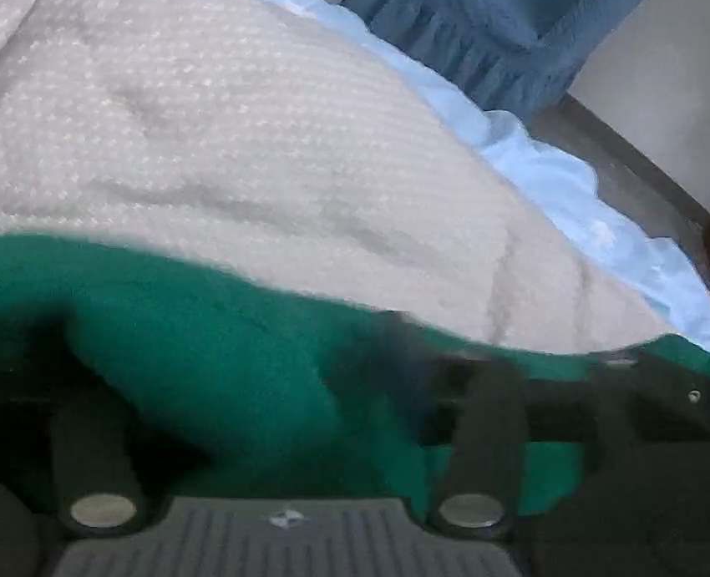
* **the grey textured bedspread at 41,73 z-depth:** 175 millimetres
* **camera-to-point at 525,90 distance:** 1035 millimetres
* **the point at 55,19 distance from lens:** 177 millimetres
